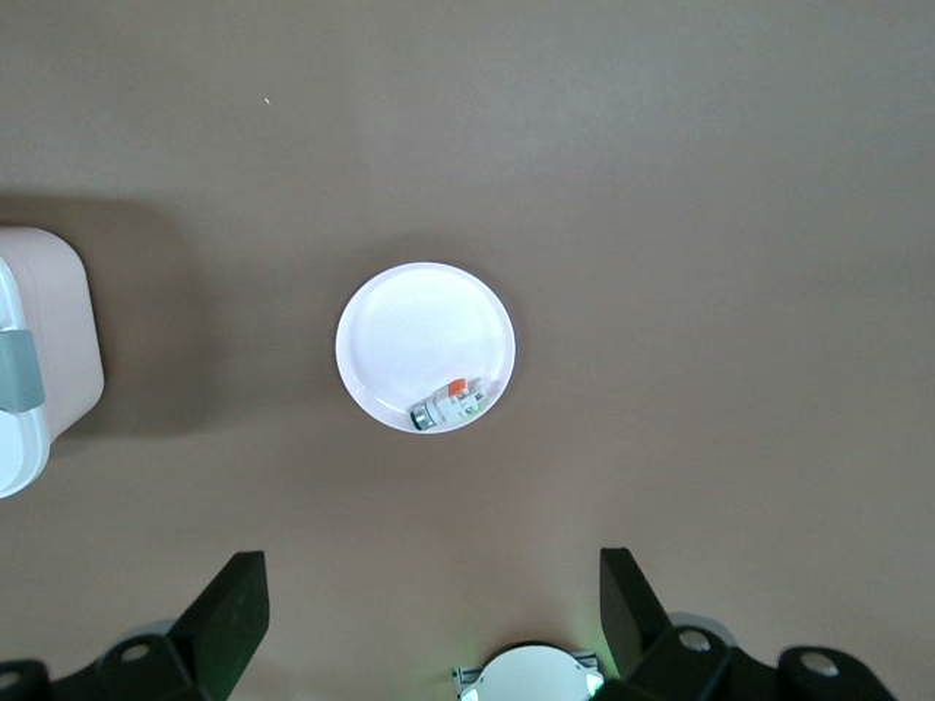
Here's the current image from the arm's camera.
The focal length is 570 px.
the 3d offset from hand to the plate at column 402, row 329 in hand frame 2 inches left, then 1 inch up, then 17 inches forward
